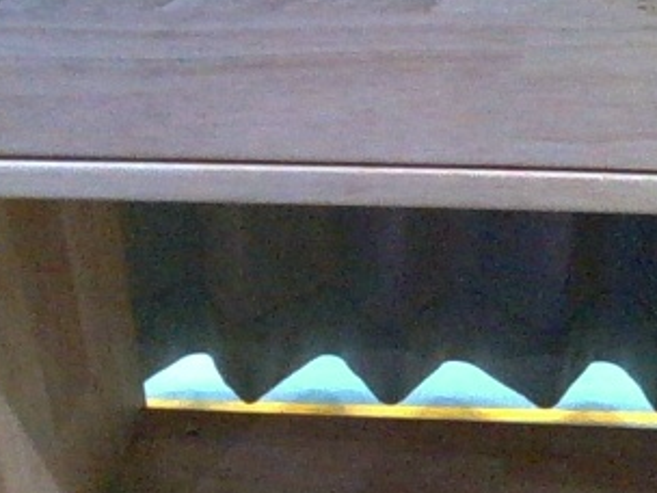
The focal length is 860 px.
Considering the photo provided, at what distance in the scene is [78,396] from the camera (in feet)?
2.06

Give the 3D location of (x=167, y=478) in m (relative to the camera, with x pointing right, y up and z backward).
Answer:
(-0.141, -0.204, -0.742)

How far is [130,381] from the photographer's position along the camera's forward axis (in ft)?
2.50

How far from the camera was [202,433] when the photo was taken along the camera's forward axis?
2.660 feet

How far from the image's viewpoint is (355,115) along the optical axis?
0.36 m

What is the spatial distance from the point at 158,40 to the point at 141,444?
524 mm

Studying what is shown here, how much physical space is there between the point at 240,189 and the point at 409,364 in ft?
1.50

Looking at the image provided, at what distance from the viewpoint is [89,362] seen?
0.65 metres

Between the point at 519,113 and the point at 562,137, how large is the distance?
2.1cm

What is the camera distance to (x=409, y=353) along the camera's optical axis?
800mm

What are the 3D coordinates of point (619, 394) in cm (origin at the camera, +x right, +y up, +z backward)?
(29.0, -14.7, -83.9)

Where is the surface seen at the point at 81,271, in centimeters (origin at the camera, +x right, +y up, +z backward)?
(-18.1, -1.9, -63.6)

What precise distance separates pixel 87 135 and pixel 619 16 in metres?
0.22

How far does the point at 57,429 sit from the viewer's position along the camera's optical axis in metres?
0.58

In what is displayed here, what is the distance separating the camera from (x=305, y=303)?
0.80 m

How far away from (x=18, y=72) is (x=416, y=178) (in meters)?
0.17

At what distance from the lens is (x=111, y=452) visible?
0.71 metres

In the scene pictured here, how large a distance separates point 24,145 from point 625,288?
0.57 meters
